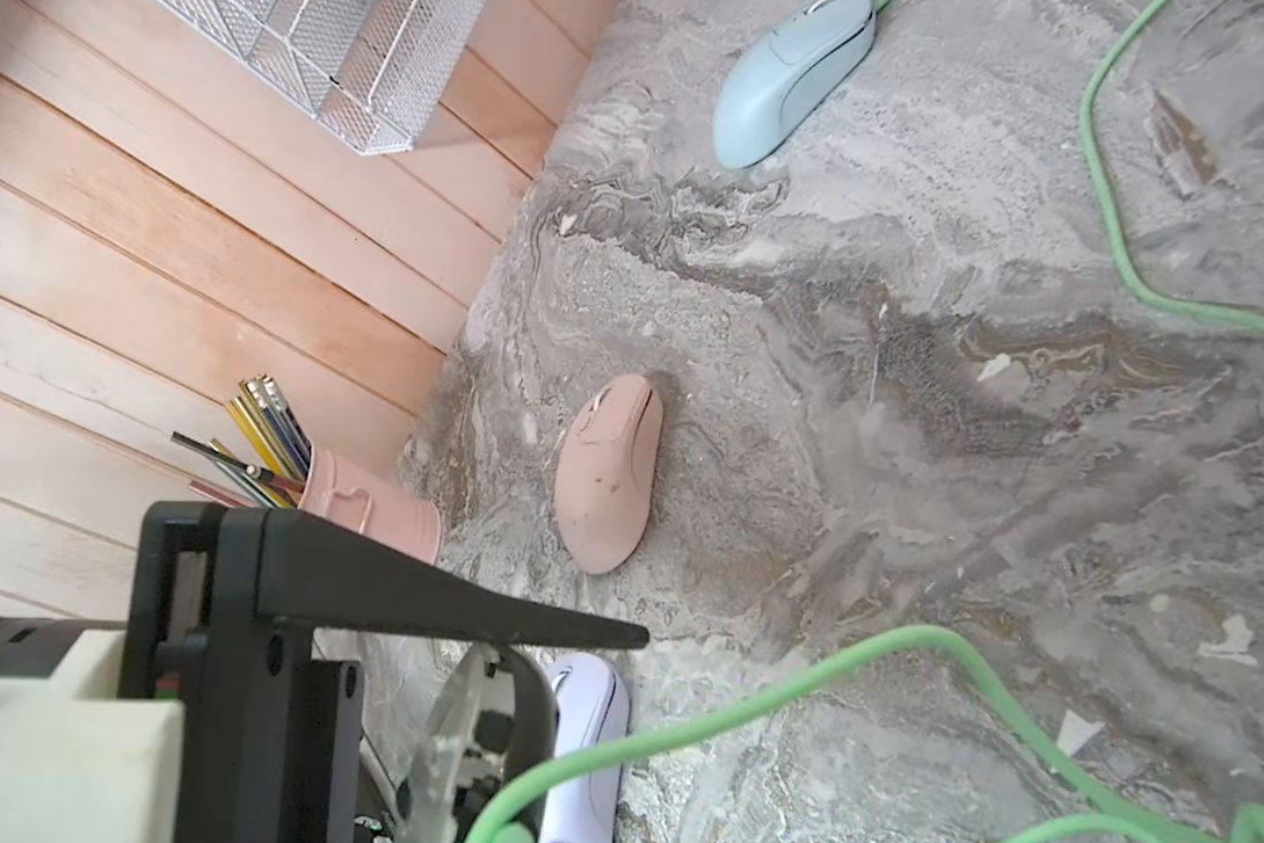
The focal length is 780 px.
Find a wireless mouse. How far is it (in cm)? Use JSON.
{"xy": [799, 62], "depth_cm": 43.3}
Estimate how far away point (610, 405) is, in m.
0.444
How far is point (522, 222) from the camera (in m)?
0.714
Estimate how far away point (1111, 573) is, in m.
0.251
